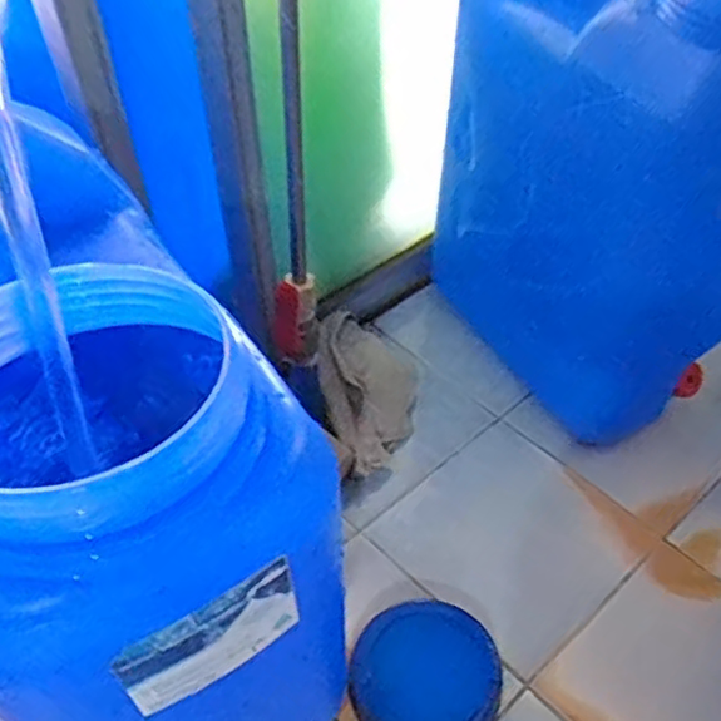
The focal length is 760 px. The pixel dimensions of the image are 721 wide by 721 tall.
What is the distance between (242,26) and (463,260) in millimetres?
330

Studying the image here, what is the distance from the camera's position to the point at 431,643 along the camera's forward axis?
1.932ft

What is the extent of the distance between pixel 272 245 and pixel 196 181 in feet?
0.273

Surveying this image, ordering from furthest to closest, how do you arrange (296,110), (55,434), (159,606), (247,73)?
1. (247,73)
2. (296,110)
3. (55,434)
4. (159,606)

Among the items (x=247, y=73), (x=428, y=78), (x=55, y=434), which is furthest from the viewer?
(x=428, y=78)

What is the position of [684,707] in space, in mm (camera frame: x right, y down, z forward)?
(260, 279, 580)

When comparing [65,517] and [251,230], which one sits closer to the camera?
[65,517]

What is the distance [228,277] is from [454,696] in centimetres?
41.6

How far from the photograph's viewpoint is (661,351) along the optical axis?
759mm

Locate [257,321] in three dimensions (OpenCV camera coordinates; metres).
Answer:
(-0.097, -0.035, 0.732)

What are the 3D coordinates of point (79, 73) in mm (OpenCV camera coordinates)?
(-188, -191, 538)

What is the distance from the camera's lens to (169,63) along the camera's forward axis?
61.9cm

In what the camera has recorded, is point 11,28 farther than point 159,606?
Yes

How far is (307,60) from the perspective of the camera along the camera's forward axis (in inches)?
26.83

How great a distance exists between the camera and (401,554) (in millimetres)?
707

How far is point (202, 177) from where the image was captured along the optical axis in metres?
0.671

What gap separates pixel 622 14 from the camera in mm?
542

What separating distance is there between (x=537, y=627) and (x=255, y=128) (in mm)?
514

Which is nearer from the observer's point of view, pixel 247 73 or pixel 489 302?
pixel 247 73

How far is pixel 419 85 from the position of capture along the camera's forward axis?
4.055ft

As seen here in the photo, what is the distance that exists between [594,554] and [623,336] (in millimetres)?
220

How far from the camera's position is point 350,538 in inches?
27.32

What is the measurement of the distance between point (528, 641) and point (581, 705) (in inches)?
4.85
